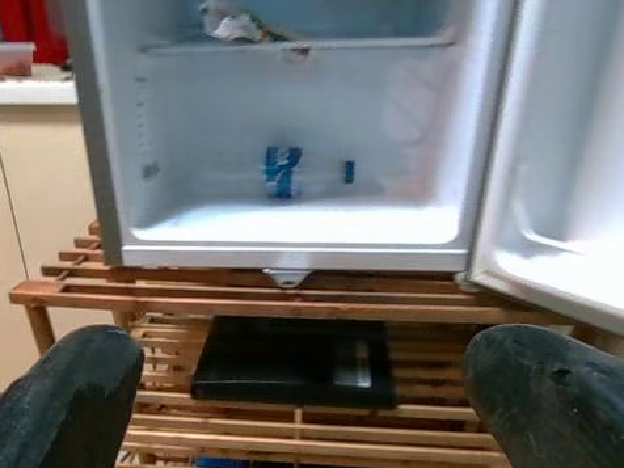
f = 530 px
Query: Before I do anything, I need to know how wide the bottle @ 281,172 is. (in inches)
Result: 1.7in.
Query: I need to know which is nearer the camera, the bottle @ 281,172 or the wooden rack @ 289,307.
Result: The wooden rack.
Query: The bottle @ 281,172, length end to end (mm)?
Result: 68mm.
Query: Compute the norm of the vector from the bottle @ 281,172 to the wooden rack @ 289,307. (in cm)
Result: 22.7cm.
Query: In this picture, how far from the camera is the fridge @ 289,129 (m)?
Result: 0.695m.
